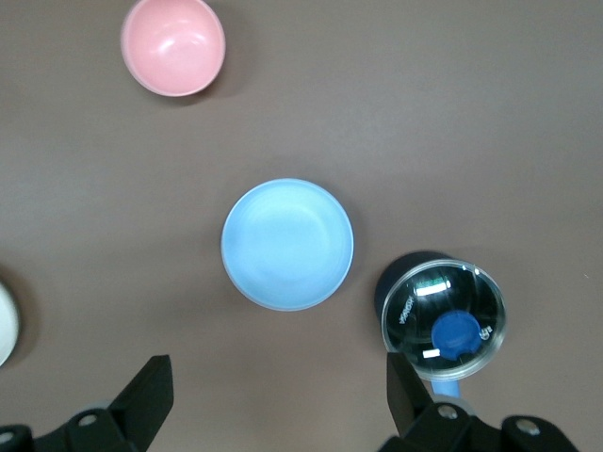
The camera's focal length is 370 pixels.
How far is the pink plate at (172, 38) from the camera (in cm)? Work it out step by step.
Actual span ≈ 14.1 cm
Edge pixels: (122, 48), (224, 48)
Span in pixels = 224 - 122 = 102 px
Distance from the camera = focal length × actual span / span in pixels = 370 × 14.1 / 102 = 51.1 cm
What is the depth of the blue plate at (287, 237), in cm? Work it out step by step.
Actual span ≈ 20.1 cm
Edge pixels: (287, 179), (287, 310)
Span in pixels = 310 - 179 = 131 px
Distance from the camera = focal length × actual span / span in pixels = 370 × 20.1 / 131 = 56.8 cm
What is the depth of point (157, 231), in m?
0.573
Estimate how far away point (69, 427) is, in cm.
10.1
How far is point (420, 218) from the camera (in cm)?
56.2
